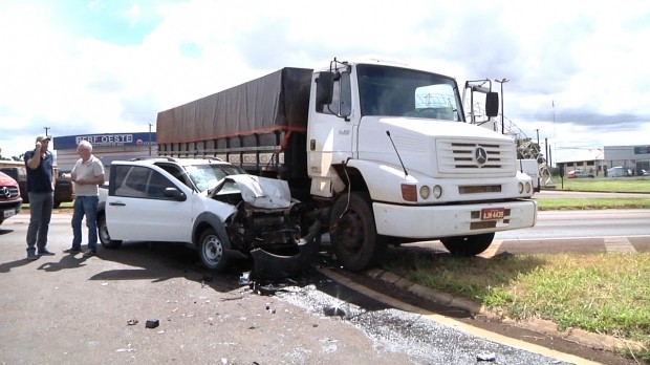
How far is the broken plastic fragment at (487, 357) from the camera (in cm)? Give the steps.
Endpoints: (475, 358), (496, 357)
Physical span: about 16.1 cm
Span in pixels = sqrt((496 - 475)^2 + (358 - 357)^2) = 21 px
Focal length: about 530 px
Distance from the camera = focal length * physical span / span in pixels = 530 * 16.1 / 21 = 406.3 cm
